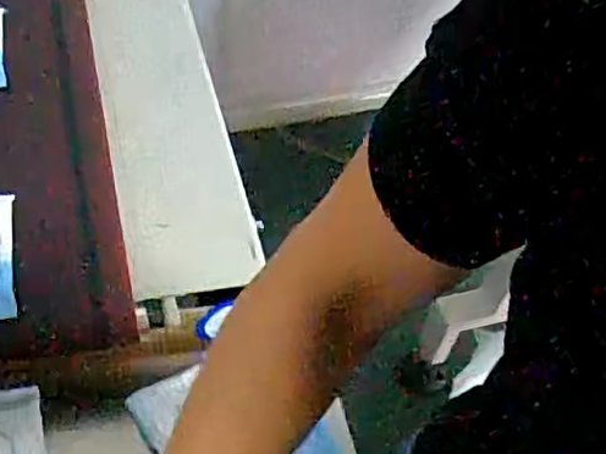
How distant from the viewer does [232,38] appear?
776 millimetres

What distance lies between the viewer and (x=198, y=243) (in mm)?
926

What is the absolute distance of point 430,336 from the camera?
42.8 centimetres

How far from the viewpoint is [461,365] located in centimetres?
43.3
